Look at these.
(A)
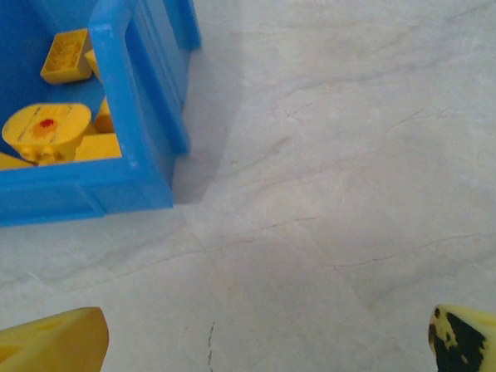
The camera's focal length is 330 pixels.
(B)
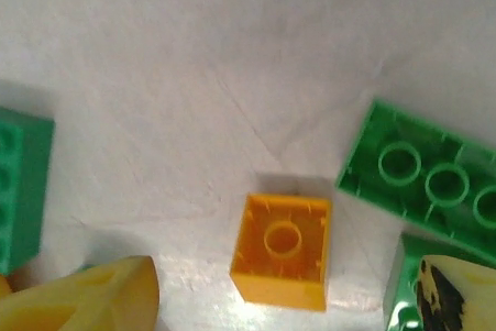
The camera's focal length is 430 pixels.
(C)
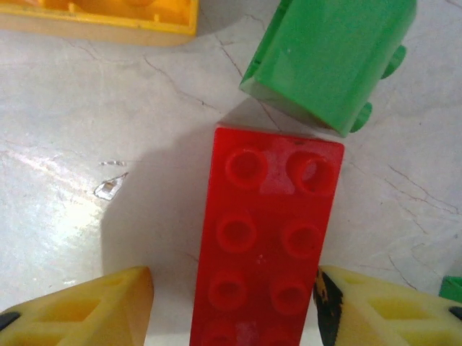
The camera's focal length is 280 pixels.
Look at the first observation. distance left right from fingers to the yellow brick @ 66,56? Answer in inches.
left 7.0
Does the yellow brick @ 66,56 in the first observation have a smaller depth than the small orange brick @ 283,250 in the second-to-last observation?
No
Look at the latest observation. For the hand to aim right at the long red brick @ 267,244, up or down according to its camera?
up
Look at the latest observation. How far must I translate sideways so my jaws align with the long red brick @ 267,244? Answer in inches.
right 0.4
